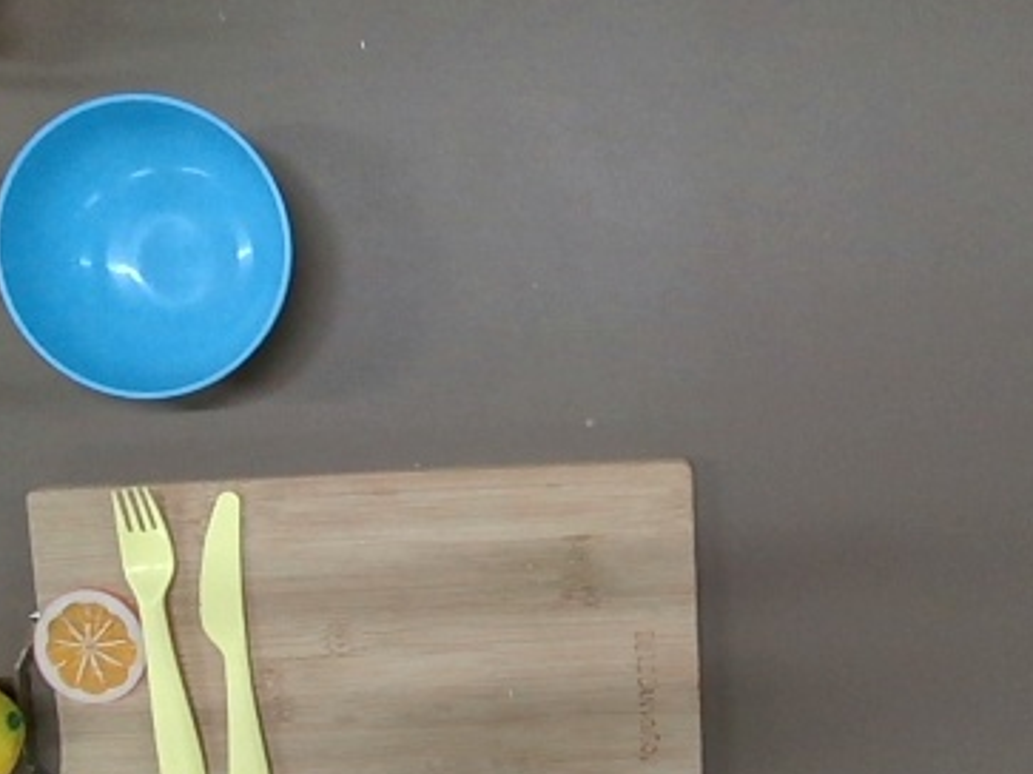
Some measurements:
Q1. Where, right or left, would the orange @ (86,635) be in a top-bottom flipped copy of the picture?
A1. left

Q2. Held up at the same distance, which would hide a larger area of the wall behind it, the orange @ (86,635) or the wooden cutting board @ (473,635)?
A2. the wooden cutting board

